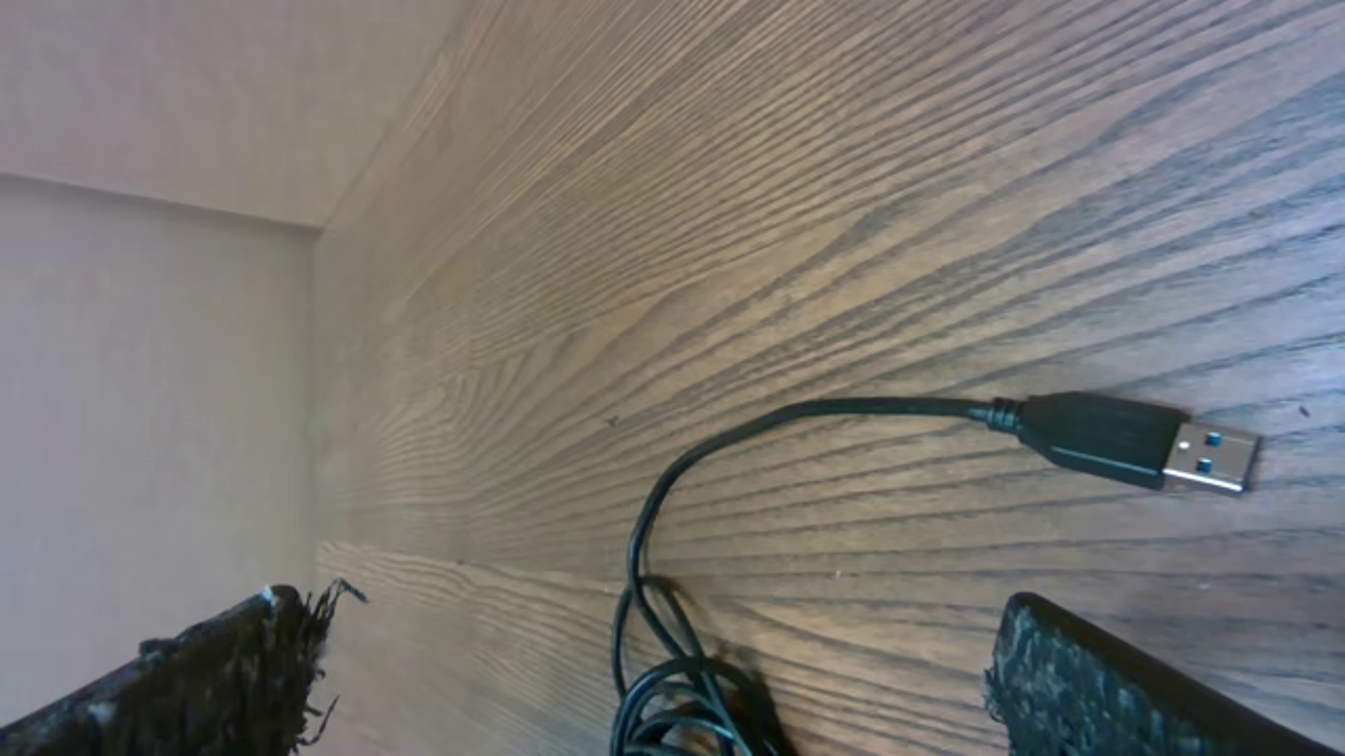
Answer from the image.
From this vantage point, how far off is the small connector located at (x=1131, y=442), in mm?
139 millimetres
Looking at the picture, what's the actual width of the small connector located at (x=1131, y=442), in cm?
1.6 centimetres
